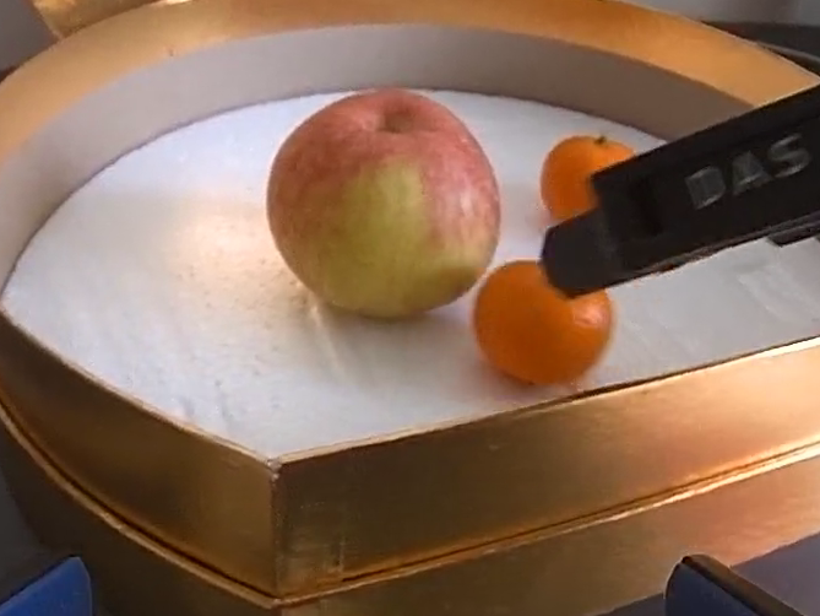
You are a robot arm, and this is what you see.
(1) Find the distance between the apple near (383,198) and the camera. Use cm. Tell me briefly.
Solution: Along the camera's viewing axis, the apple near (383,198) is 28.3cm out.
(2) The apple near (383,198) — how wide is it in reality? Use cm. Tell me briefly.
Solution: Side to side, the width of the apple near (383,198) is about 7.6cm.
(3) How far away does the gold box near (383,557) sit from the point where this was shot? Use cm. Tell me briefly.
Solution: The range from the camera to the gold box near (383,557) is 19.7cm.
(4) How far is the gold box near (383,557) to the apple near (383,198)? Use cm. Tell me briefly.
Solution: Going straight from the gold box near (383,557) to the apple near (383,198) covers 12.6cm.
